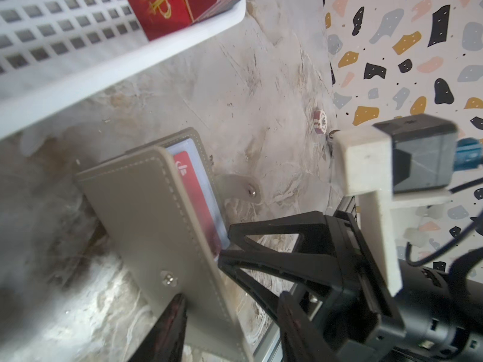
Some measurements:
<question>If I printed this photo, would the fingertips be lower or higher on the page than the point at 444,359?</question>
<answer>In the photo, the fingertips appear higher than the point at 444,359.</answer>
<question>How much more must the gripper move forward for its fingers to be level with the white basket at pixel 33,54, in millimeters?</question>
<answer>About 51 mm along the axis.</answer>
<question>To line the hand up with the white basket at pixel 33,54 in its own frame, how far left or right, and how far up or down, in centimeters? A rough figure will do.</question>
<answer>You'd move 9 cm to the left and 10 cm up.</answer>
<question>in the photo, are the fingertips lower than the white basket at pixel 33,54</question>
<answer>Yes.</answer>
